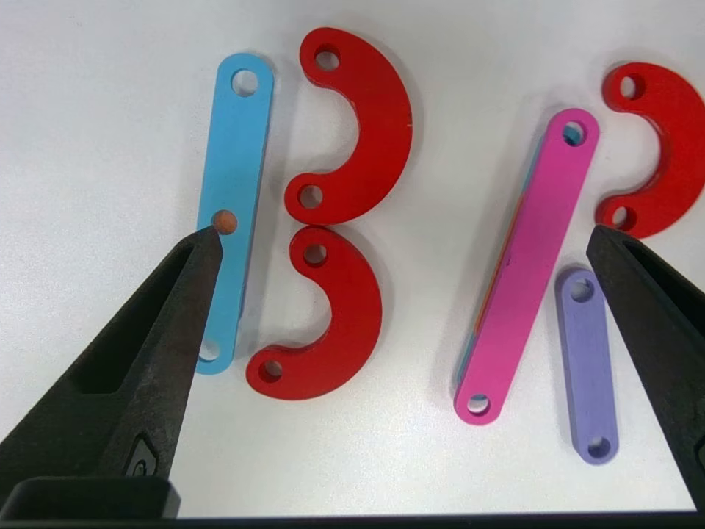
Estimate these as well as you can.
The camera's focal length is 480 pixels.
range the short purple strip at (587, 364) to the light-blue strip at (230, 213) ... 15.7 centimetres
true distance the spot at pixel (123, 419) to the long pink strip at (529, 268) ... 15.4 centimetres
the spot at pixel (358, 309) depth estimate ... 18.8 centimetres
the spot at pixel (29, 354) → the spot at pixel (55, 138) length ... 8.8 centimetres
